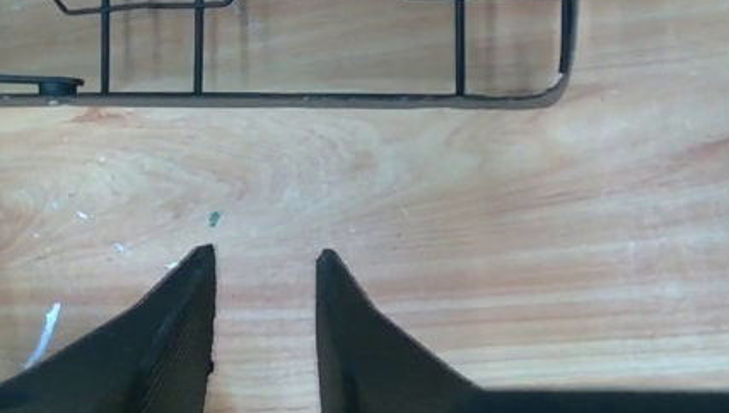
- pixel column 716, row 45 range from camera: 0.238 m.
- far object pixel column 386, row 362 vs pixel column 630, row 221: Pixel column 630, row 221.
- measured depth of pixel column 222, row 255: 0.281 m.
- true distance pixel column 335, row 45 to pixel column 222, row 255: 0.090 m.
